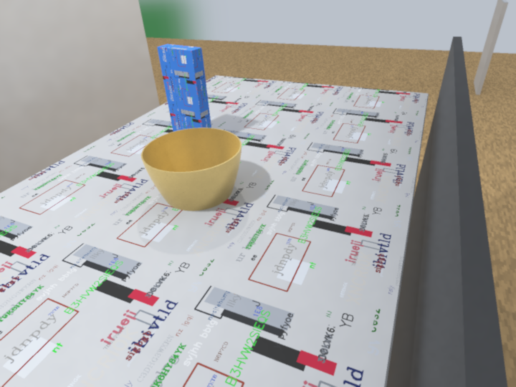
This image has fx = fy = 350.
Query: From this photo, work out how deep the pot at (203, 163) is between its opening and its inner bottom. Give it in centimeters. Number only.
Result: 8.0
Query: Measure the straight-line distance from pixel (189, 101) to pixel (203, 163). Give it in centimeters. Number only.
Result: 15.8
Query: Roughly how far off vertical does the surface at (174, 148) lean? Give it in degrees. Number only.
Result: 13
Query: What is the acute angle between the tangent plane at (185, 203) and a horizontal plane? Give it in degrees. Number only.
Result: 71
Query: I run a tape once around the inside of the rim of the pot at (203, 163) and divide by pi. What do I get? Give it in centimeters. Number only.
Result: 16.1
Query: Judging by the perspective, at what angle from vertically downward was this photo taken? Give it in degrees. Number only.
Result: 56
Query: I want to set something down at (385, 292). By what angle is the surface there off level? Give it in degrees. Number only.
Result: 0
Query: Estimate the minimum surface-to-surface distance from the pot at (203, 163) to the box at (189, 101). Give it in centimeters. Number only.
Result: 10.1
